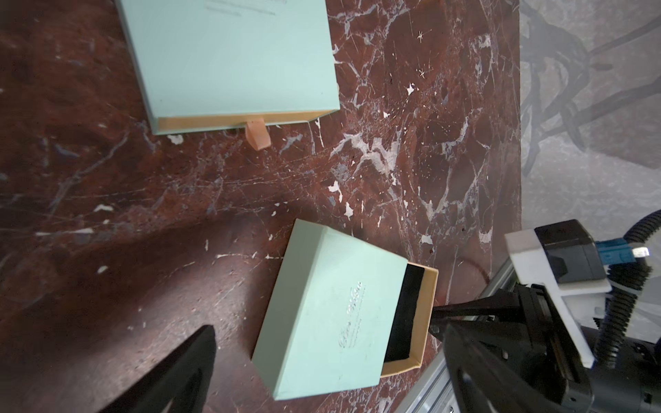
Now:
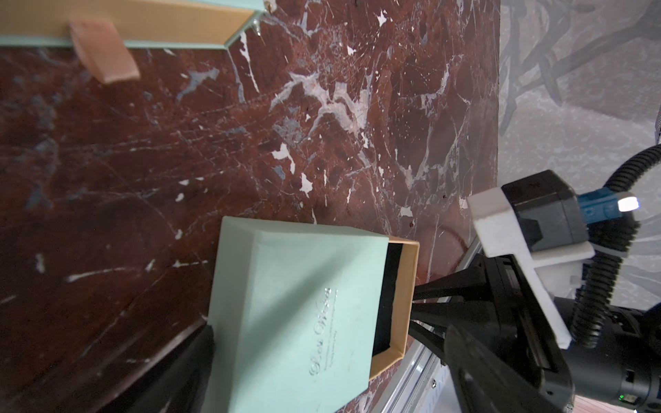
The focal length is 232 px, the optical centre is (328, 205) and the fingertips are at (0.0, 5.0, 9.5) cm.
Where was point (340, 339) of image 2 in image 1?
[362, 328]
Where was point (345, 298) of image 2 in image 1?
[370, 295]
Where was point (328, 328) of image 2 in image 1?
[355, 314]
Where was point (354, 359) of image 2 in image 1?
[371, 350]
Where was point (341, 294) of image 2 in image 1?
[368, 291]
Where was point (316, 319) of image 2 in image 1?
[349, 303]
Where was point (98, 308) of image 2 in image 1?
[227, 277]
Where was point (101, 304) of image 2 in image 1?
[229, 275]
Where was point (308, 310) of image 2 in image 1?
[344, 292]
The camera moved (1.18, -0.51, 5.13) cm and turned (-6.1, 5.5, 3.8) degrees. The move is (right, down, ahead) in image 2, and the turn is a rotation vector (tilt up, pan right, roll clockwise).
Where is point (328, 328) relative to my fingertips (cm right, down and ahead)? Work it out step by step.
Same point in image 1: (355, 314)
Lens distortion: small
Corrected for the turn = (355, 314) rotated by (6.1, -5.5, -3.8) degrees = (338, 283)
Disparity in y = 283 - 328 = -45 px
Pixels from centre = 283 - 205 = 78 px
Depth = (focal length * move down - pixels from centre * move ahead) / disparity = (232 * (-0.51) - 78 * 5.13) / (-45) = (-118.32 - 400.14) / (-45) = -518.46 / (-45) = 11.5 cm
Right of the camera ≈ 0.0 cm
Down from the camera ≈ 5.7 cm
Offset = (right, down, depth) - fingertips = (0.0, 5.7, 11.5) - (0.0, 5.0, 9.5) = (0.0, 0.7, 2.0) cm
Would closing now pinch that exact spot? maybe
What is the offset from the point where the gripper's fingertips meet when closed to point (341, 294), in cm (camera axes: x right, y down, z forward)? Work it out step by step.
Same point in image 1: (368, 291)
Lens distortion: small
Corrected for the turn = (368, 291) rotated by (6.1, -5.5, -3.8) degrees = (349, 261)
Disparity in y = 261 - 294 = -33 px
Pixels from centre = 261 - 205 = 56 px
Depth = (focal length * move down - pixels from centre * move ahead) / disparity = (232 * (-0.51) - 56 * 5.13) / (-33) = (-118.32 - 287.28) / (-33) = -405.6 / (-33) = 12.3 cm
Right of the camera ≈ 0.6 cm
Down from the camera ≈ 4.4 cm
Offset = (right, down, depth) - fingertips = (0.6, 4.4, 12.3) - (0.0, 5.0, 9.5) = (0.6, -0.6, 2.8) cm
Would closing now pinch that exact spot? no
